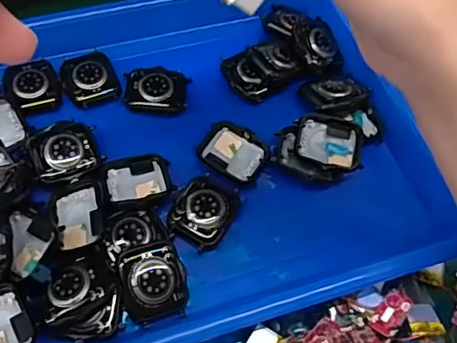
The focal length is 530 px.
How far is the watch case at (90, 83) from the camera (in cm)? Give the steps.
Edges: (63, 88), (115, 72)
Real size: about 3.9 cm
Size in pixels = sqrt((115 - 63)^2 + (88 - 72)^2) = 54 px
Depth = focal length * real size / size in pixels = 530 * 3.9 / 54 = 38.3 cm
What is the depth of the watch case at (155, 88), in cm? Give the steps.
Edges: (124, 91), (187, 91)
Real size: about 4.5 cm
Size in pixels = 187 - 124 = 63 px
Depth = focal length * real size / size in pixels = 530 * 4.5 / 63 = 37.9 cm
